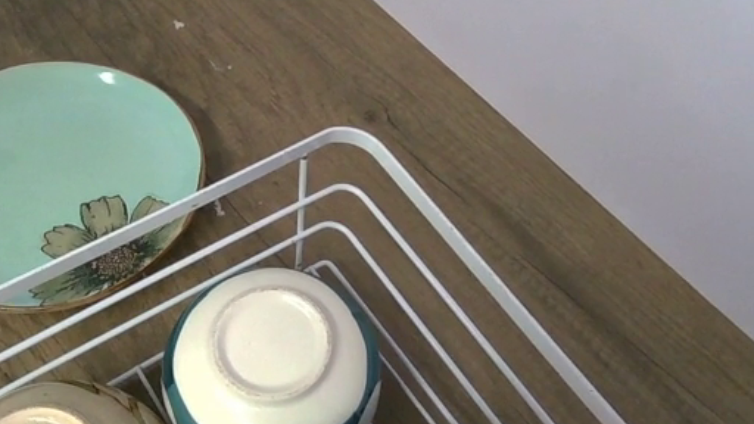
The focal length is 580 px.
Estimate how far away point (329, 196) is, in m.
0.406
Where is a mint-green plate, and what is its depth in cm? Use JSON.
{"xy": [40, 156], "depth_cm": 39.4}
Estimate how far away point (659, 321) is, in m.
0.383
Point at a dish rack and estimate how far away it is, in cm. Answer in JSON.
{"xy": [401, 368], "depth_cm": 35.2}
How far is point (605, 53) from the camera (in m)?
0.366
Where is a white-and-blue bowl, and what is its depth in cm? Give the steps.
Pixel: (273, 355)
Edge pixels: (170, 417), (373, 330)
Apparent size = sqrt((373 - 170)^2 + (417 - 330)^2) = 221 px
Real size: about 10.8 cm
Distance from the camera = focal length * real size / apparent size = 580 * 10.8 / 221 = 28.3 cm
